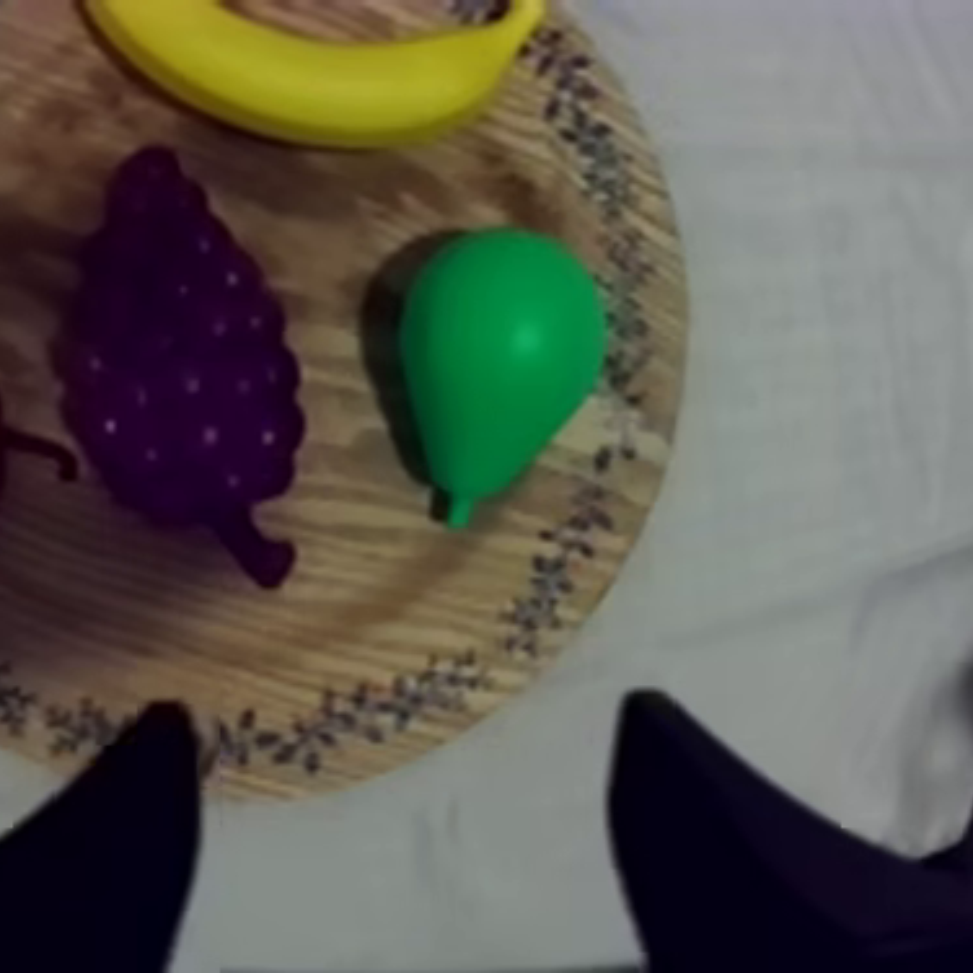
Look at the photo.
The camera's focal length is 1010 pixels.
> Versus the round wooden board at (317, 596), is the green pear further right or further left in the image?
Right.
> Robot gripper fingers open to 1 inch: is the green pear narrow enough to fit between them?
No.
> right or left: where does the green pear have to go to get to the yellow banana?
Left.
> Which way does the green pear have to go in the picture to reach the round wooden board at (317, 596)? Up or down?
Down.
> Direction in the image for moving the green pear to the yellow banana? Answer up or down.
Up.
